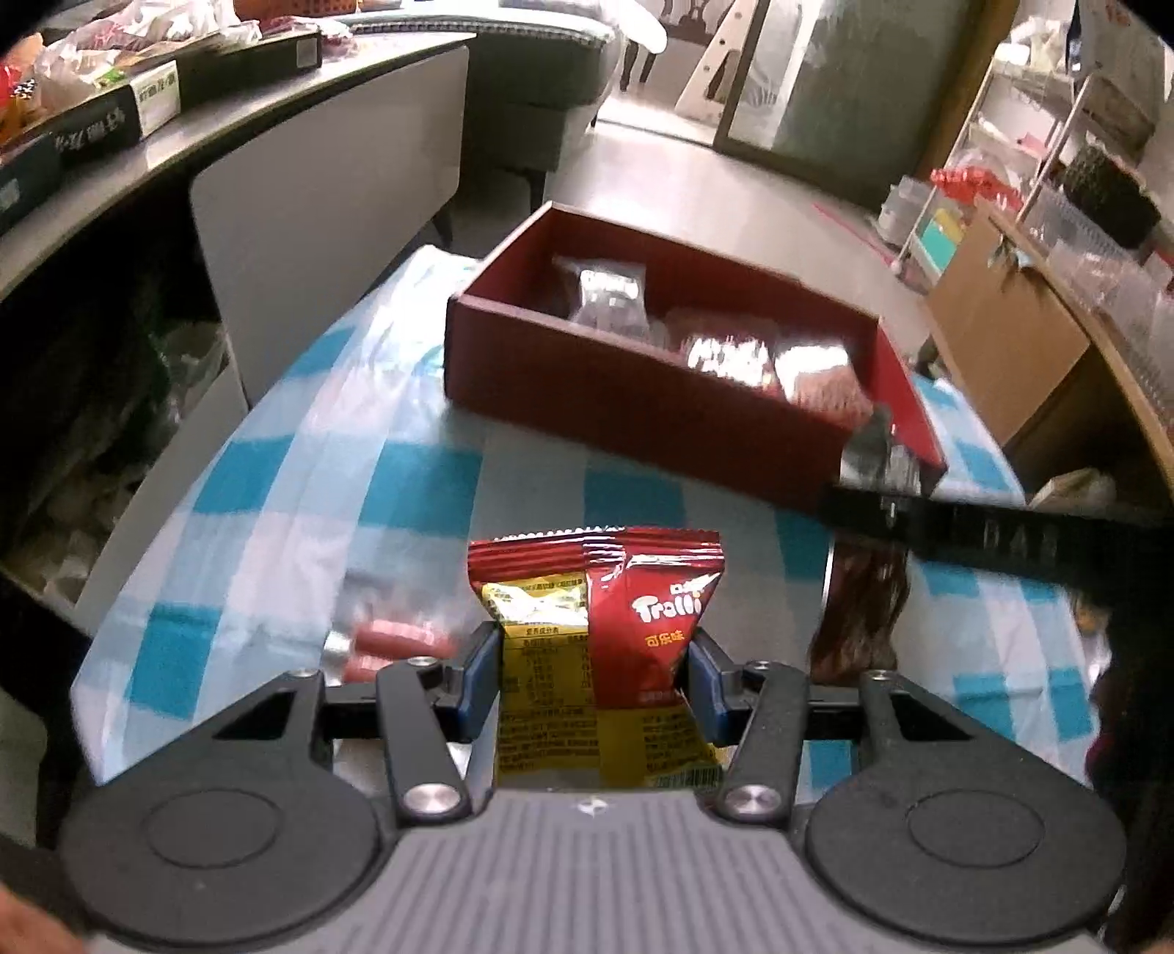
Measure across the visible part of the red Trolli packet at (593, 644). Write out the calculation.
Actual size ≈ 6.8 cm
Endpoints: (591, 771), (596, 529)
Size in pixels = √((596 − 591)² + (771 − 529)²) = 242 px
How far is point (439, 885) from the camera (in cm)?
4.5
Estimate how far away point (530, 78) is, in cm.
70.1
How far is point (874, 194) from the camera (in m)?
1.545
